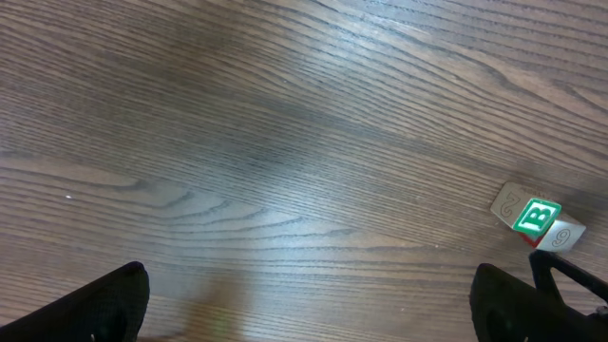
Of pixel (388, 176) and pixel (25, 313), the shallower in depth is pixel (388, 176).
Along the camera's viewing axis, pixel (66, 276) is 10.9 inches out.
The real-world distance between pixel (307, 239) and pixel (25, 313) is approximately 11.1 inches.
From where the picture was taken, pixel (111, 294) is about 2.9 inches away.
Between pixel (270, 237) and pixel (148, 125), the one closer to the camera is pixel (148, 125).
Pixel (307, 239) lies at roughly 10.8 inches from the camera.
